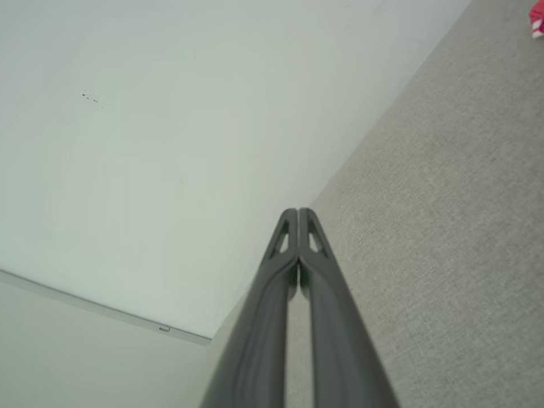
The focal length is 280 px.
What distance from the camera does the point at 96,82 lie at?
61.9 centimetres

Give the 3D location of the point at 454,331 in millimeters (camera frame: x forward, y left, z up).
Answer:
(163, -114, -80)

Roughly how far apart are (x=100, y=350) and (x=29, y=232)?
0.457 m

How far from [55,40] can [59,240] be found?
1.913 feet

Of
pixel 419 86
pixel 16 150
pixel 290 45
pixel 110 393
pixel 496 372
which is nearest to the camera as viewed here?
pixel 496 372

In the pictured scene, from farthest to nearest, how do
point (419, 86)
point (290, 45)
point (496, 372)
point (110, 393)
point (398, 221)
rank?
1. point (110, 393)
2. point (290, 45)
3. point (419, 86)
4. point (398, 221)
5. point (496, 372)

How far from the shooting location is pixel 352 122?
0.602m

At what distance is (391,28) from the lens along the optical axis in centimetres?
50.1

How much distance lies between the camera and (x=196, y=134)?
2.159ft

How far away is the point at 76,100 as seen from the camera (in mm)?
645

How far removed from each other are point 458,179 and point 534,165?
0.169ft

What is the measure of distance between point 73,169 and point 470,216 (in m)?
0.867

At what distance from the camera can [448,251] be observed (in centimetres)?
18.8

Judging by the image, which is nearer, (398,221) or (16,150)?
(398,221)

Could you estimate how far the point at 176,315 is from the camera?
1042 mm

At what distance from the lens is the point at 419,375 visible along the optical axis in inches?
6.76

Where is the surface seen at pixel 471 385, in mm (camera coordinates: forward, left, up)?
(143, -112, -103)

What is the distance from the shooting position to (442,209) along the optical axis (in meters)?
0.207

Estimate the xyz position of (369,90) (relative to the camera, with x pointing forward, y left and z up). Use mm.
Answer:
(563, -204, 240)

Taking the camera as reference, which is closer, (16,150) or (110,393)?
(16,150)

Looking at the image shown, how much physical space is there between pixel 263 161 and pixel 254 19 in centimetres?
29.1

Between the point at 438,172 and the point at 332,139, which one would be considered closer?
the point at 438,172

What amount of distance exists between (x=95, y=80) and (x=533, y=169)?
29.75 inches
